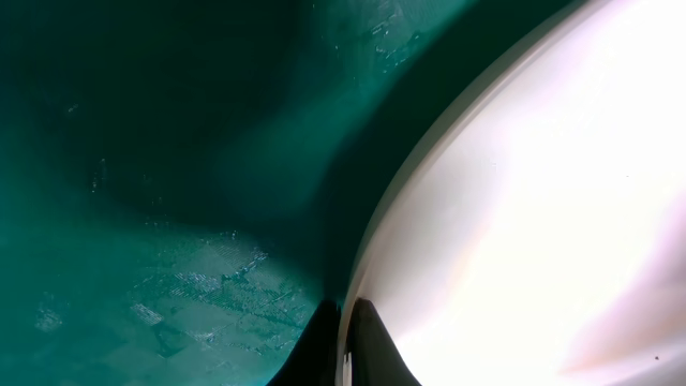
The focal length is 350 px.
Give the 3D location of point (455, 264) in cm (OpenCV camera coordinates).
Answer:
(3.1, 2.0, 9.7)

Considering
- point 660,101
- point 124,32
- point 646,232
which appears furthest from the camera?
point 646,232

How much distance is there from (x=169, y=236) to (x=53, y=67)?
4.0 centimetres

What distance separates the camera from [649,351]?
13.8 cm

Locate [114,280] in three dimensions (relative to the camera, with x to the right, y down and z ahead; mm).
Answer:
(-57, 21, 85)

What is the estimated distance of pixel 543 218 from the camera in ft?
0.314

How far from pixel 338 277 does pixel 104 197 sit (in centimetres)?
5.8

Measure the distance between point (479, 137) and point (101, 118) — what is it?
0.079m

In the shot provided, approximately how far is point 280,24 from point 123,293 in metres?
0.075

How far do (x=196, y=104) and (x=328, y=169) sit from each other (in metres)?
0.030

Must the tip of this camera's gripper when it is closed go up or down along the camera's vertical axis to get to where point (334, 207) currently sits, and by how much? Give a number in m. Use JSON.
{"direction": "up", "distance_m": 0.030}

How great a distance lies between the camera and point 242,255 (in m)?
0.088

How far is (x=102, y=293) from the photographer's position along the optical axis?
86 millimetres

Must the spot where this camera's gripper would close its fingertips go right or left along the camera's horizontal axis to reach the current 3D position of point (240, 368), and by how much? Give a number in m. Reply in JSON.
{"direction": "left", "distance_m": 0.032}

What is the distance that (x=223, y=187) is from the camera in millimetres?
78

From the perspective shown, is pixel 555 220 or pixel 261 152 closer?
pixel 261 152

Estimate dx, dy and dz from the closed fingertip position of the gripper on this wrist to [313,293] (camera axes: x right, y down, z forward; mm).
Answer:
(-8, -6, 3)

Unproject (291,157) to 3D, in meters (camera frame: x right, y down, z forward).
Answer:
(-0.012, -0.008, 0.077)

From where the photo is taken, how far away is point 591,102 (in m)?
0.080

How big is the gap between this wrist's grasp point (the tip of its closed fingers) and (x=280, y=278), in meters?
0.020

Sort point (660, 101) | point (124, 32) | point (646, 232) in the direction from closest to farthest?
1. point (124, 32)
2. point (660, 101)
3. point (646, 232)

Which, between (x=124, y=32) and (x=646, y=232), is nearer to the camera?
(x=124, y=32)

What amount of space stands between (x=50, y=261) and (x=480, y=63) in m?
0.105

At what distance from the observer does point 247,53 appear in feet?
0.213

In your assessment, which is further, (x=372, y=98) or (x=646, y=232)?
(x=646, y=232)

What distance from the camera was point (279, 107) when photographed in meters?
0.071

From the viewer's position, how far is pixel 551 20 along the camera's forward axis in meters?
0.069
